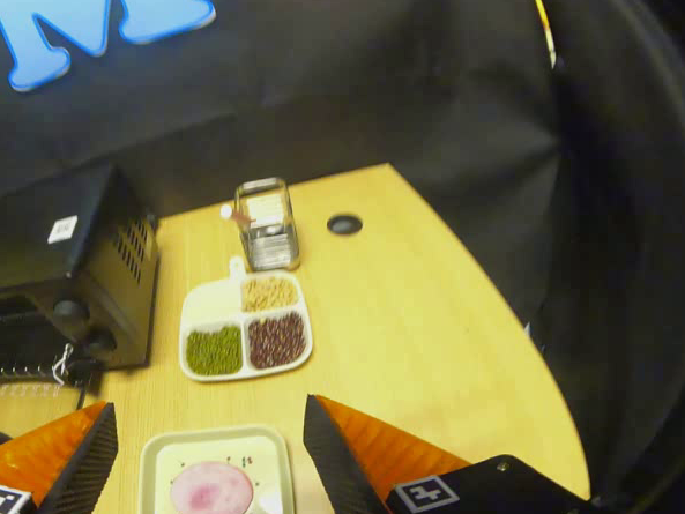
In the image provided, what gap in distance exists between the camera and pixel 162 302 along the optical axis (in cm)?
47.2

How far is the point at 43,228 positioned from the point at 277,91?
40.3cm

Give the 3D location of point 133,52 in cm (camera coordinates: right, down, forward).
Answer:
(-26.4, -33.7, 38.8)

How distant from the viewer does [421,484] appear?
0.081 meters

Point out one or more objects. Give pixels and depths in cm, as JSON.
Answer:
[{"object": "metal holder", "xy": [267, 225], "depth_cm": 48.0}, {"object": "wooden table", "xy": [444, 347], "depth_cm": 41.0}, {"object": "pale square plate", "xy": [270, 451], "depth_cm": 31.7}, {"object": "black electric oven", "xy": [28, 283], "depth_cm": 24.7}]

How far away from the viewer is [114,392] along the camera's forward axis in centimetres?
35.5

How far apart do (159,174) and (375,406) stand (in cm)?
49.7

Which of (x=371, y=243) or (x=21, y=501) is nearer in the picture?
(x=21, y=501)

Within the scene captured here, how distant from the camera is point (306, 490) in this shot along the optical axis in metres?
0.286

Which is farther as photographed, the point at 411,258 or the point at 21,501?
the point at 411,258

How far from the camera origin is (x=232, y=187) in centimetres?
59.6

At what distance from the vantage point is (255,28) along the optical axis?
434 mm

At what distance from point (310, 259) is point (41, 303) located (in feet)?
1.177

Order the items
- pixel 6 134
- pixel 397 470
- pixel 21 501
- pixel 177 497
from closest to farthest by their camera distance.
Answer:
pixel 21 501 < pixel 397 470 < pixel 177 497 < pixel 6 134

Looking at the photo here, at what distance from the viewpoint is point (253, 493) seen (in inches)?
10.95

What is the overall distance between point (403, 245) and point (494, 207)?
1.182 ft

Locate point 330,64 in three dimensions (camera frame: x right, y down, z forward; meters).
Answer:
(0.008, -0.333, 0.508)

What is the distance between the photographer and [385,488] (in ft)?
0.280
